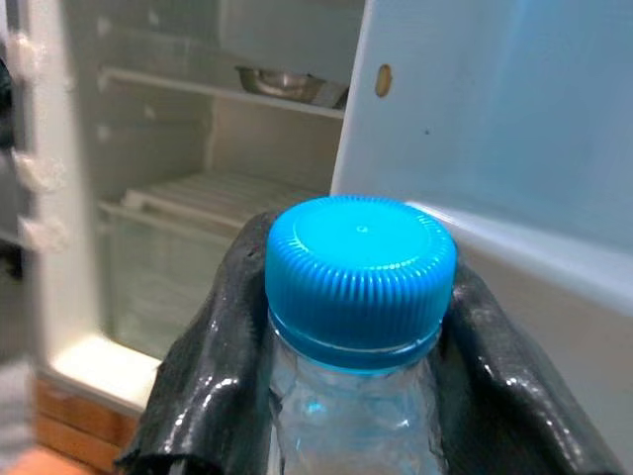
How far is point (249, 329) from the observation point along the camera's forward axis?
6.0cm

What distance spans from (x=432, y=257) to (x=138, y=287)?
56.9 centimetres

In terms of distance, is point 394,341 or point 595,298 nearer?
point 394,341

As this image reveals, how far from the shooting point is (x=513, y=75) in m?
0.192

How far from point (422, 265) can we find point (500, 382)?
0.020m

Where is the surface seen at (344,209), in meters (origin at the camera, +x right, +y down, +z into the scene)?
(0.006, -0.005, 0.073)

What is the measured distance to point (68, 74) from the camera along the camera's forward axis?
44.9 cm

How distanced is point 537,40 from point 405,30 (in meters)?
0.066

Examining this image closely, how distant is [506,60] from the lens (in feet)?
0.629

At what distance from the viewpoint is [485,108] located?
0.197 m

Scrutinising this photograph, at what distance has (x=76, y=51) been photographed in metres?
0.452

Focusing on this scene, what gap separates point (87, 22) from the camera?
1.493ft

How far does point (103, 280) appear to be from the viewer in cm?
57.1

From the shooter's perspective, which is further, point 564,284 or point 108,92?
point 108,92

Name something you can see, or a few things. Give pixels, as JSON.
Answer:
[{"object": "clear blue-capped plastic bottle", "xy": [358, 327]}]

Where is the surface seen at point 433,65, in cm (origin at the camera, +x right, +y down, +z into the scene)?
(5.6, -7.7, 18.1)

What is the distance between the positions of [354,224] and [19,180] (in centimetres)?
51.3

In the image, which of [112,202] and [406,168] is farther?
[112,202]
